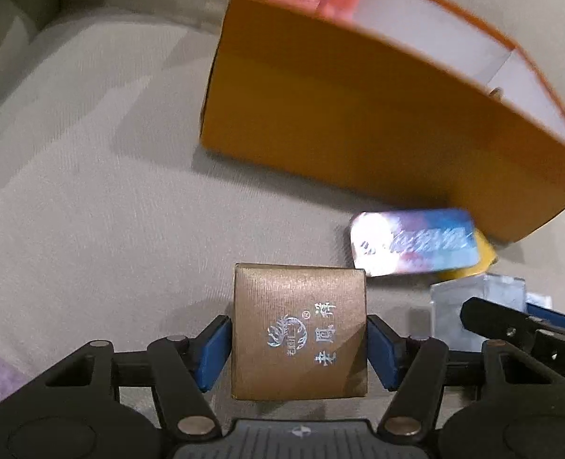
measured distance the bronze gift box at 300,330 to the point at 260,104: 13.2cm
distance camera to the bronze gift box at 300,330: 12.8cm
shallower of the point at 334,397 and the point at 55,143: the point at 334,397
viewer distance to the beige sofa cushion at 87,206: 20.5cm
